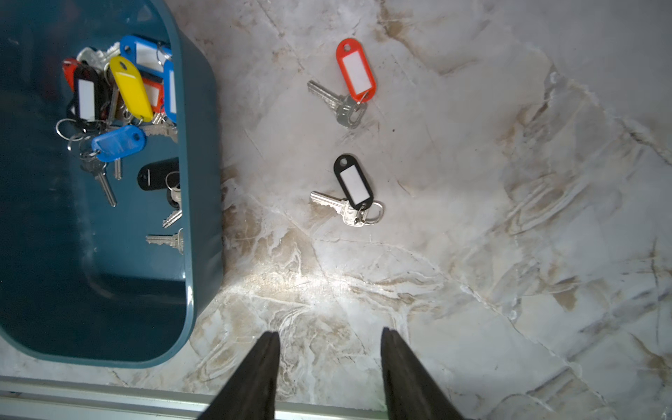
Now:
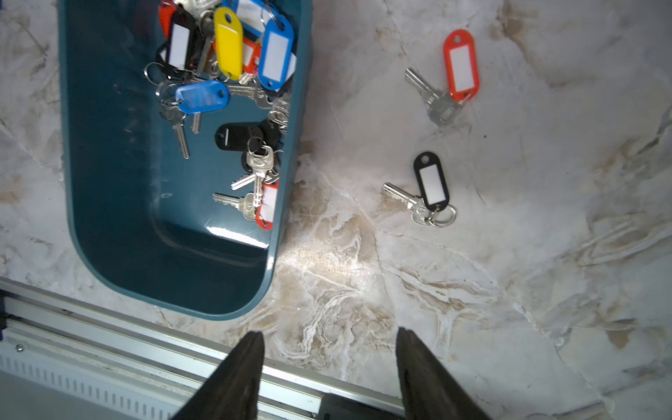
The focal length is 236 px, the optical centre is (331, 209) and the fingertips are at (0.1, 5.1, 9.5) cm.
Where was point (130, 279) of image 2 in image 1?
[65, 343]
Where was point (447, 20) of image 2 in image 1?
[335, 32]
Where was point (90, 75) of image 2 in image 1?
out of view
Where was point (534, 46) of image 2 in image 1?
[417, 41]
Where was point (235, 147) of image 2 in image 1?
[158, 185]
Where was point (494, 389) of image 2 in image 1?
[464, 379]
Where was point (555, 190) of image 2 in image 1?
[469, 167]
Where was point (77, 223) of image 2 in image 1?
out of view
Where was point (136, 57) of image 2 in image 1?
[47, 118]
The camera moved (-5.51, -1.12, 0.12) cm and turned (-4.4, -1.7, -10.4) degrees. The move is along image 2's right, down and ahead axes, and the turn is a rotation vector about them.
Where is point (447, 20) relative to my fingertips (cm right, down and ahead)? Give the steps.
Same point in image 1: (335, 32)
Lens distortion: small
Corrected for the turn = (335, 32) rotated by (4.4, 1.7, 10.4) degrees = (378, 6)
Shift in x = 378 − 447 = -69 px
Pixels from centre = 378 − 331 = 47 px
Depth = (focal length × move right − pixels from centre × move ahead) / shift = (236 × (-5.51) − 47 × 0.12) / (-69) = (-1300.36 − 5.64) / (-69) = -1306 / (-69) = 18.9 cm
Right of the camera ≈ 9.4 cm
Down from the camera ≈ -14.1 cm
From the fingertips = (right, down, depth) − fingertips = (9.4, -14.1, 18.9) − (0.1, 5.1, 9.5) = (9.3, -19.2, 9.4) cm
Between the fingers? no
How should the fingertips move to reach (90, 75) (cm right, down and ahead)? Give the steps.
Same point in image 1: out of view, so can't triangulate
Depth ≈ 17.0 cm
Right of the camera ≈ -17.4 cm
Down from the camera ≈ -9.0 cm
From the fingertips = (right, down, depth) − fingertips = (-17.4, -9.0, 17.0) − (0.1, 5.1, 9.5) = (-17.5, -14.1, 7.5) cm
Between the fingers? no
